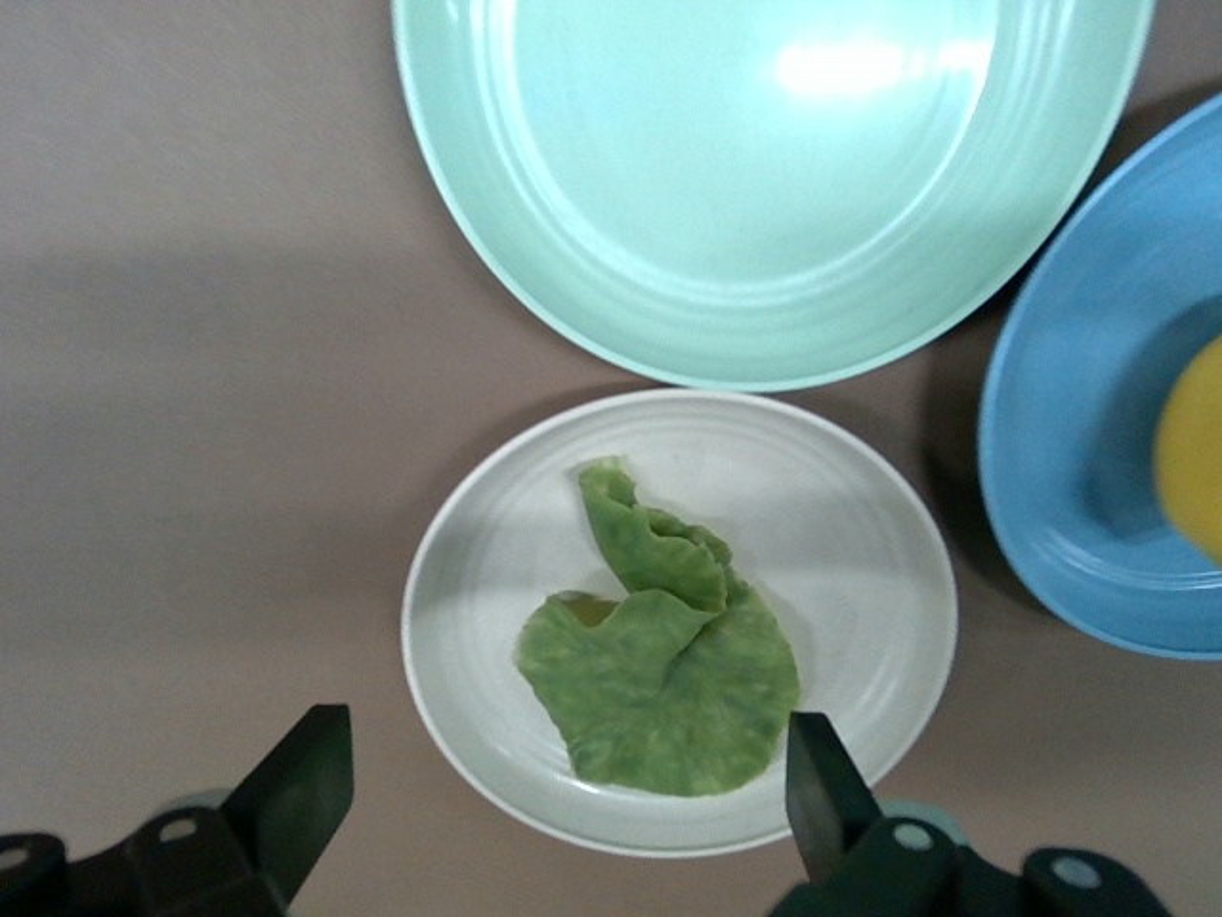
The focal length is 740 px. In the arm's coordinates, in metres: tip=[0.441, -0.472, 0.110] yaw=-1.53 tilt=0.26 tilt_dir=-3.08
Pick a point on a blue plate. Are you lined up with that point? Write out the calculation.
Blue plate: at (1117, 306)
Spot straight below the gripper: (586, 531)
Offset right in the image ≈ 0.174 m
Offset up in the image ≈ 0.080 m
Image right, in the arm's axes = (cos(yaw), sin(yaw)) = (cos(-1.53), sin(-1.53)) = (0.041, -0.999)
Image up, in the arm's axes = (-sin(yaw), cos(yaw)) = (0.999, 0.041)
Move = offset right · image right + offset up · image up = 0.174 · (0.041, -0.999) + 0.080 · (0.999, 0.041) = (0.087, -0.171) m
Target = tip + move = (0.441, -0.472) + (0.087, -0.171) = (0.528, -0.643) m
Length of the move = √(0.087² + (-0.171)²) = 0.192 m
Lined up (within 0.02 m)? 0.192 ≥ 0.02, so no
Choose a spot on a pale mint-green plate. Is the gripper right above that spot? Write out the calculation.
Pale mint-green plate: at (749, 195)
Spot straight below the gripper: (586, 531)
Offset right in the image ≈ 0.054 m
Offset up in the image ≈ 0.115 m
Image right, in the arm's axes = (cos(yaw), sin(yaw)) = (cos(-1.53), sin(-1.53)) = (0.041, -0.999)
Image up, in the arm's axes = (-sin(yaw), cos(yaw)) = (0.999, 0.041)
Move = offset right · image right + offset up · image up = 0.054 · (0.041, -0.999) + 0.115 · (0.999, 0.041) = (0.117, -0.049) m
Target = tip + move = (0.441, -0.472) + (0.117, -0.049) = (0.558, -0.521) m
Length of the move = √(0.117² + (-0.049)²) = 0.127 m
Lined up (within 0.02 m)? 0.127 ≥ 0.02, so no
